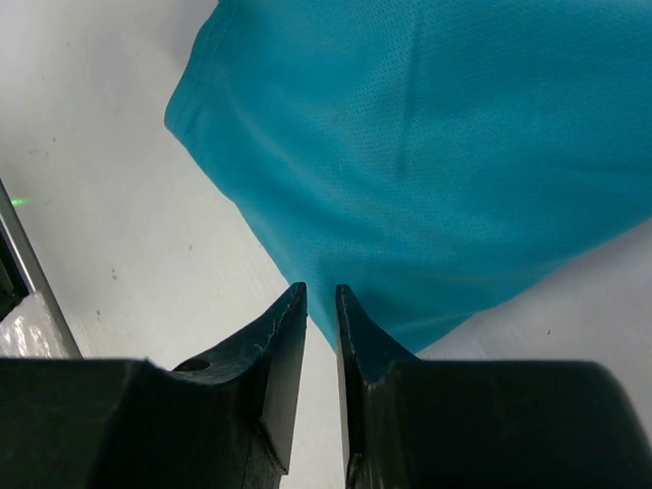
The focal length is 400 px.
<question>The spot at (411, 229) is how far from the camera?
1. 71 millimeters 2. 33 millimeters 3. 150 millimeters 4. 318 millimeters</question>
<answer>3. 150 millimeters</answer>
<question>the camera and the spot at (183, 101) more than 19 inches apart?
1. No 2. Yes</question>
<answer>1. No</answer>
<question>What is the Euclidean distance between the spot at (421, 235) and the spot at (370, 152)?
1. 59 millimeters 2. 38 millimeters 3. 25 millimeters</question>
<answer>2. 38 millimeters</answer>
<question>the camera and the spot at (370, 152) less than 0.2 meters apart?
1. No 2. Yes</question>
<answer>2. Yes</answer>
